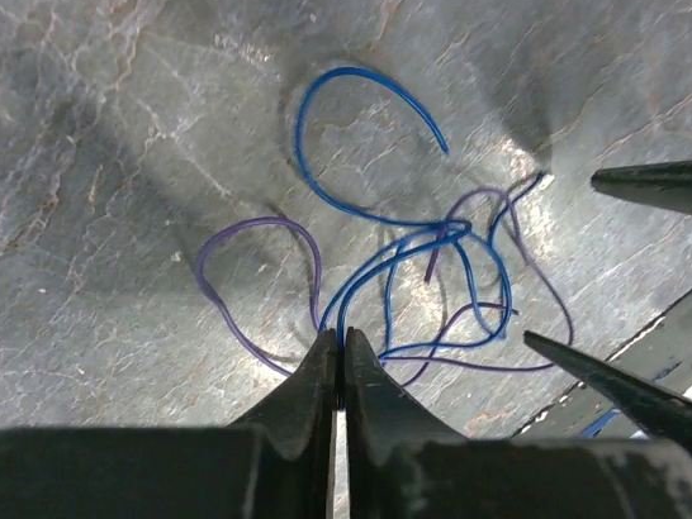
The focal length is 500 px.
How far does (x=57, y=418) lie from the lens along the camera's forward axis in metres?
0.15

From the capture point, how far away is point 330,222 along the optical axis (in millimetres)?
155

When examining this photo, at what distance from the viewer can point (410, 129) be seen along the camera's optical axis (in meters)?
0.15

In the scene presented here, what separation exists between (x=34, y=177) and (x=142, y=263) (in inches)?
1.31

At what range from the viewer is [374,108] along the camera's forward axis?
5.62 inches

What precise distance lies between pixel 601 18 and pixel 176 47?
13.4 centimetres

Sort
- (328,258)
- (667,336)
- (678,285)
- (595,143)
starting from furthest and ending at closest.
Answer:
(667,336) > (678,285) > (595,143) > (328,258)

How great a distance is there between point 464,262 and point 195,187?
0.348ft

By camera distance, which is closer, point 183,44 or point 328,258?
point 183,44

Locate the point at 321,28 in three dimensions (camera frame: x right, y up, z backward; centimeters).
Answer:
(-0.6, 5.8, -12.6)

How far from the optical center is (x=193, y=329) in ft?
0.50

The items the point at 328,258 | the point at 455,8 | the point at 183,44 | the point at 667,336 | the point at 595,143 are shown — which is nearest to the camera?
the point at 183,44

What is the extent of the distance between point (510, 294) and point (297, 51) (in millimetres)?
138

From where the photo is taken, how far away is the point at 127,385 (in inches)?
5.98

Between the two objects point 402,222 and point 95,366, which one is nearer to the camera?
point 95,366

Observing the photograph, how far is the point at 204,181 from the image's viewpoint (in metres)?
0.13

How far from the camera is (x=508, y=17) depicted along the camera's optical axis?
147 mm

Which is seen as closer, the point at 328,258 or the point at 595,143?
the point at 328,258

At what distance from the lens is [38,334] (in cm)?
13.2

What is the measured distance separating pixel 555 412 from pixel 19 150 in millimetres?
291

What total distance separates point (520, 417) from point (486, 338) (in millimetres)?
83

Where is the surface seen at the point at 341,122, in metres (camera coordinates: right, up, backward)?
(-0.001, 0.038, -0.140)

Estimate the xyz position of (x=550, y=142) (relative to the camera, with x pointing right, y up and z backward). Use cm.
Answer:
(7.4, 4.2, -18.0)
